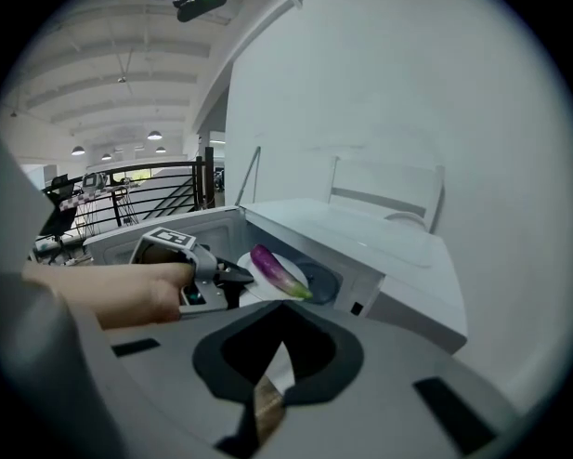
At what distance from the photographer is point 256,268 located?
0.944 feet

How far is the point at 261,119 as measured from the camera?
2.469 ft

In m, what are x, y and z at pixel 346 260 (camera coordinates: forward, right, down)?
(0.159, 0.072, 0.037)

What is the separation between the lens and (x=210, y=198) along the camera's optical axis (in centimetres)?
236.9

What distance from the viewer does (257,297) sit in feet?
0.742

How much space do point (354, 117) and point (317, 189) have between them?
0.302m

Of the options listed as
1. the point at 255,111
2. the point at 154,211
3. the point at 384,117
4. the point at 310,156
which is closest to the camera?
the point at 384,117

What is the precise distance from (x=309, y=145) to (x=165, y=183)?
3.252m

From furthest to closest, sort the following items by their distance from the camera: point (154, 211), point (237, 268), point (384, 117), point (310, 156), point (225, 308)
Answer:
point (154, 211) → point (310, 156) → point (384, 117) → point (237, 268) → point (225, 308)

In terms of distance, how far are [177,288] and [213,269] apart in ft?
0.154

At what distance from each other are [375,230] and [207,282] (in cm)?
29.3

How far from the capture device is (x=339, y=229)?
24.0 centimetres

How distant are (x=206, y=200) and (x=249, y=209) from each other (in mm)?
2505

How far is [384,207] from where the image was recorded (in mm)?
360

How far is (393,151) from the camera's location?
1.061ft

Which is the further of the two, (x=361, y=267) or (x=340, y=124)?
(x=340, y=124)

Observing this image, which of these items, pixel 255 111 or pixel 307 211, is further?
pixel 255 111

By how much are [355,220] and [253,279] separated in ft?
0.819

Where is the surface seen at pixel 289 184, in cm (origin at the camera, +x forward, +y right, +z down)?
(67.9, 1.4, -22.4)

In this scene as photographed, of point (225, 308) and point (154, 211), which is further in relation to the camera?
point (154, 211)

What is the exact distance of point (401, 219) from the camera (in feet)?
1.068

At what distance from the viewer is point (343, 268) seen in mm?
164

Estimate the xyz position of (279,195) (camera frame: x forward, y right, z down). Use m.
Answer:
(0.750, -0.035, -0.185)
